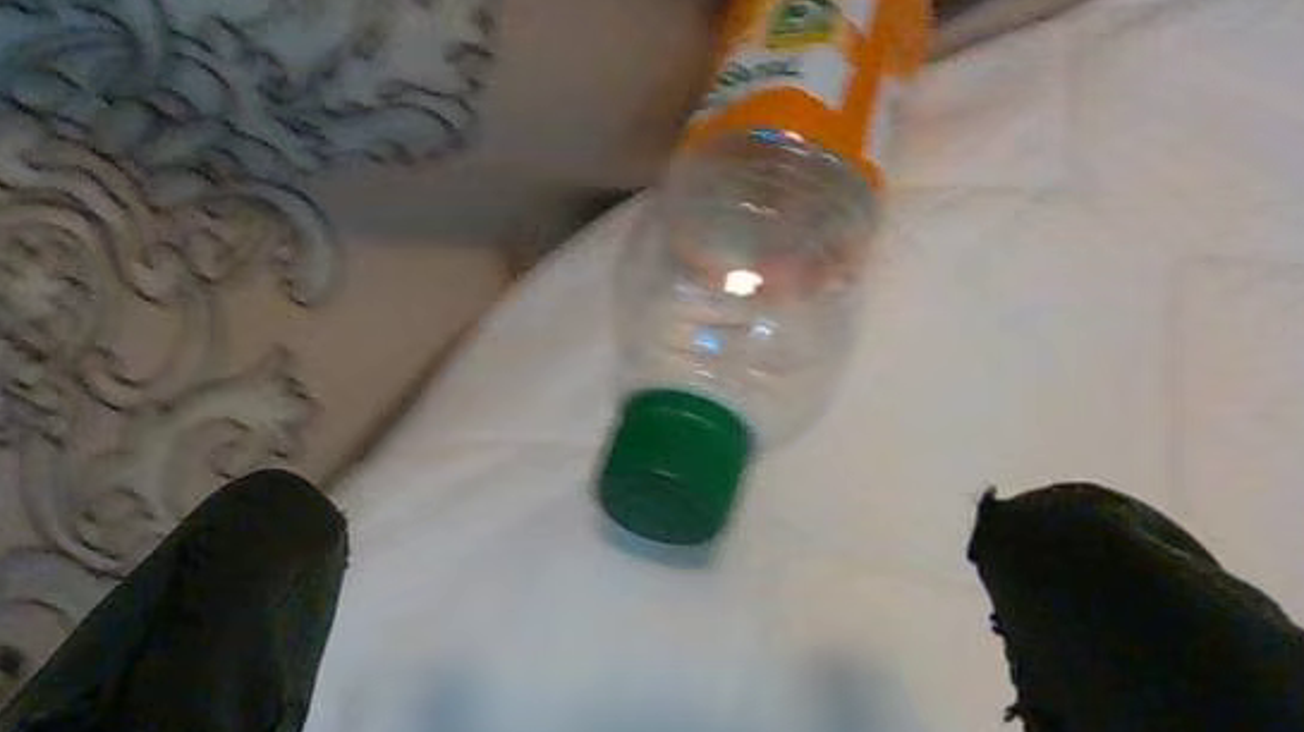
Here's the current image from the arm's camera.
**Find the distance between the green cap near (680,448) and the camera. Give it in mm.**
approx. 181 mm

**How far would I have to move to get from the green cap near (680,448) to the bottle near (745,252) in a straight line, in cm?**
approx. 4.8 cm

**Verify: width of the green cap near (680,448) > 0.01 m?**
yes

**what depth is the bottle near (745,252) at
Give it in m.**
approx. 0.200 m

